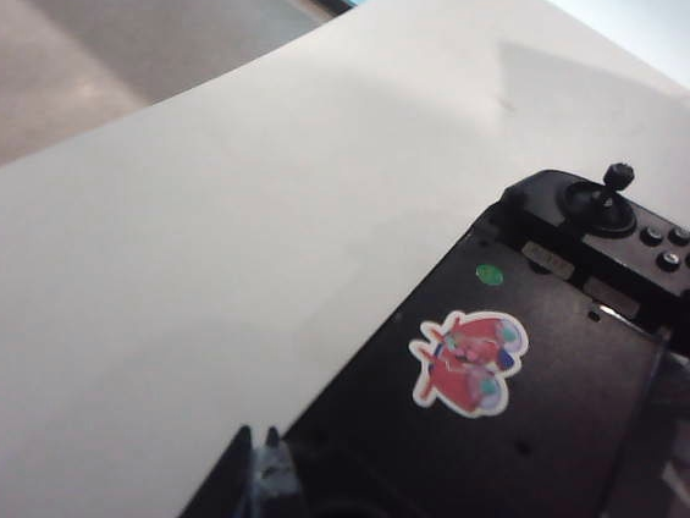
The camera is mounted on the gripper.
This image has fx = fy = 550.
- gripper lateral delta to the cartoon sticker (millimetres; use signs: + is left): -61
- remaining stroke from the gripper tips to the cartoon sticker (millimetres): 76
